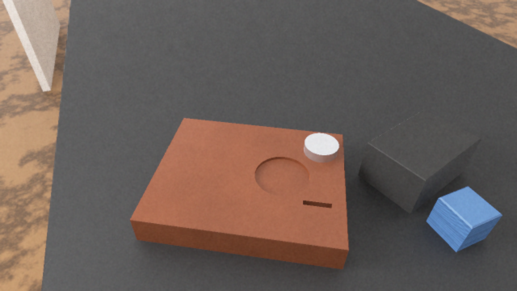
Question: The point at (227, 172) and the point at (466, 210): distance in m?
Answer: 0.211

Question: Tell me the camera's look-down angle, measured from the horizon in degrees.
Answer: 41

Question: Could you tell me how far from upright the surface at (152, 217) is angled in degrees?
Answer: 89

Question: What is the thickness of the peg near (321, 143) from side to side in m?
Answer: 0.034

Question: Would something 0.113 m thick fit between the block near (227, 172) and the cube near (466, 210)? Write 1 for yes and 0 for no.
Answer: 0

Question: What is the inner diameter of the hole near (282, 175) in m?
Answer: 0.053

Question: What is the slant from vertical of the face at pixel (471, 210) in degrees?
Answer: 90

